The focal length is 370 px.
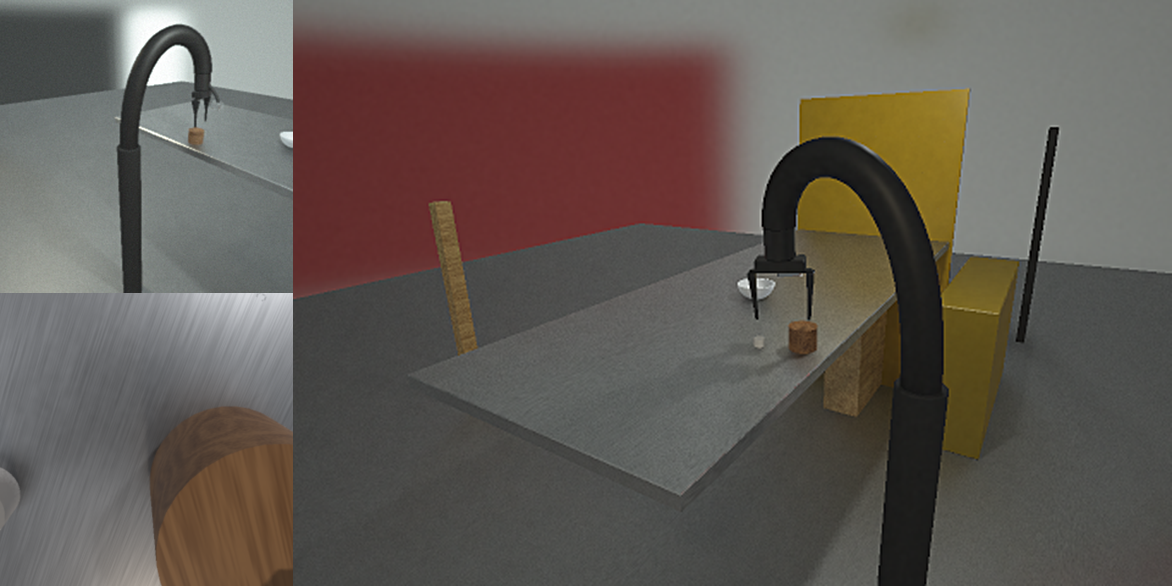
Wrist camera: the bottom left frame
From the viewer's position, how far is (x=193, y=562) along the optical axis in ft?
0.331

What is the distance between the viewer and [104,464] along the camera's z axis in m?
0.146

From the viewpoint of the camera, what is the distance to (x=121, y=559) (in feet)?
0.519

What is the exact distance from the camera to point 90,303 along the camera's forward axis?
130mm

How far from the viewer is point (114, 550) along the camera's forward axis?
157mm

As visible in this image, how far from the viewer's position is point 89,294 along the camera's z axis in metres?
0.129

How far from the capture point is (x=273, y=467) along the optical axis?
0.094 m

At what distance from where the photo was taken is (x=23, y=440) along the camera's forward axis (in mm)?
143
